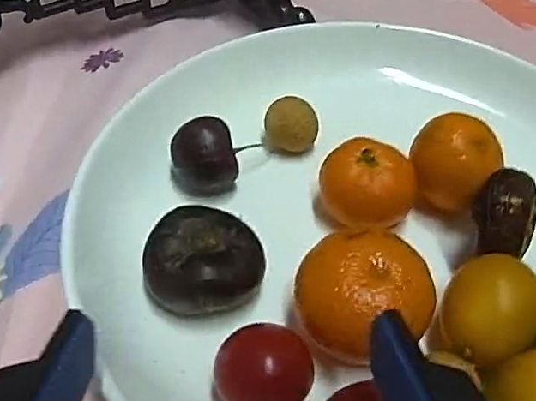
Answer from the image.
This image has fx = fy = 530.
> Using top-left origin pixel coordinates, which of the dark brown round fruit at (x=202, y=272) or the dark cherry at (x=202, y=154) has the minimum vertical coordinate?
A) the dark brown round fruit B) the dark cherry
B
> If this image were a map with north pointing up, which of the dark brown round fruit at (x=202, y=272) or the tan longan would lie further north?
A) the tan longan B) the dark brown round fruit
A
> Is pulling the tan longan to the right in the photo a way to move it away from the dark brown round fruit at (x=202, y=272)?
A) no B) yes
B
